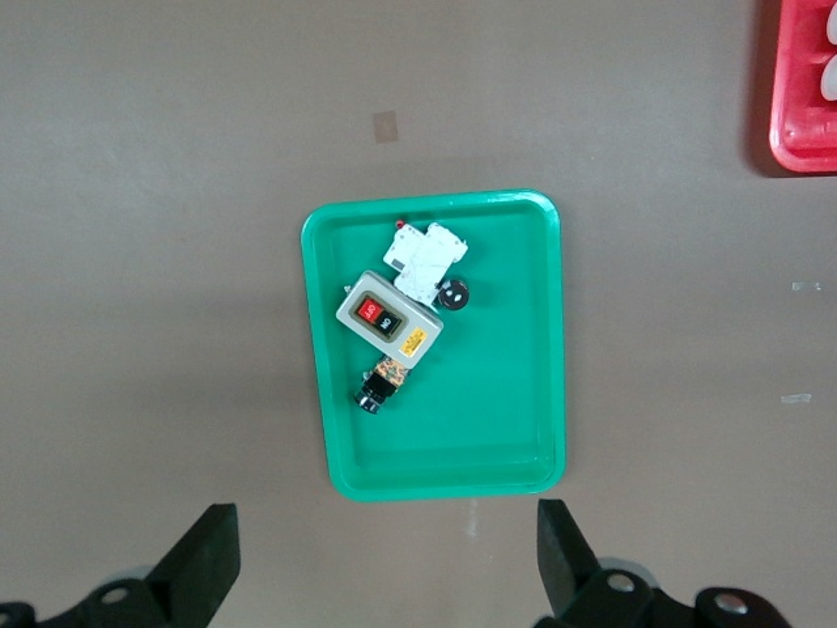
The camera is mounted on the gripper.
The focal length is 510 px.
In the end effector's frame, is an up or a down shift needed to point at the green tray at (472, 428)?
down
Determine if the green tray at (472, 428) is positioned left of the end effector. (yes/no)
no
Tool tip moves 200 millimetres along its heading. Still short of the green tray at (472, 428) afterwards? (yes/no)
yes
